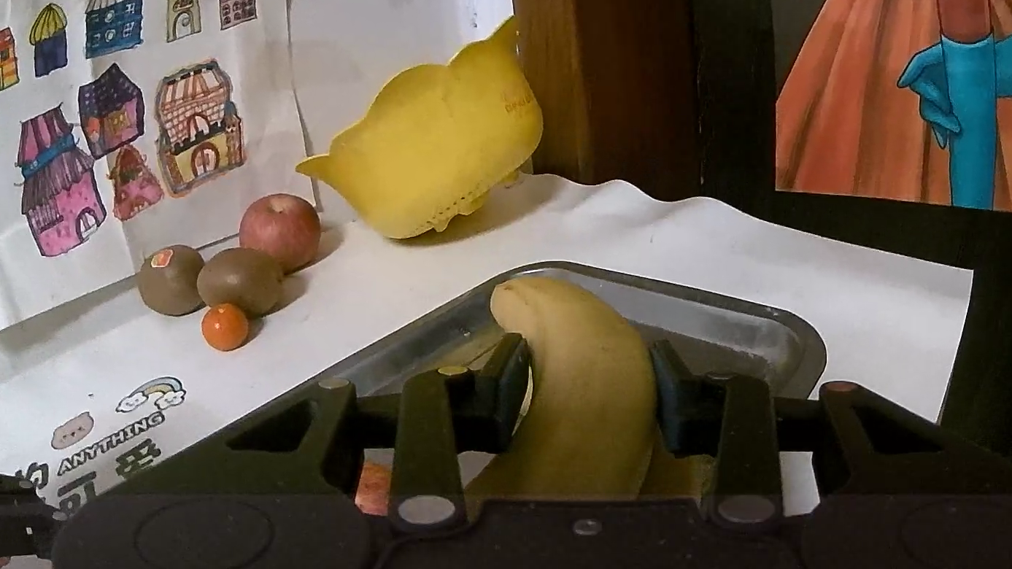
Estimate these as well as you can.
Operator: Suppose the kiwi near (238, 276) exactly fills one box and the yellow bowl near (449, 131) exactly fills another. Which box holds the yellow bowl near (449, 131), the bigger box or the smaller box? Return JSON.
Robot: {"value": "the bigger box"}
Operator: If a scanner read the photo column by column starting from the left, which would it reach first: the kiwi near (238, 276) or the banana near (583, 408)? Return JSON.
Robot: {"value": "the kiwi"}
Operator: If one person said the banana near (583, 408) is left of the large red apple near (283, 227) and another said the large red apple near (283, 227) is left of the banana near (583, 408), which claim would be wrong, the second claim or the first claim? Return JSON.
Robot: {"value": "the first claim"}
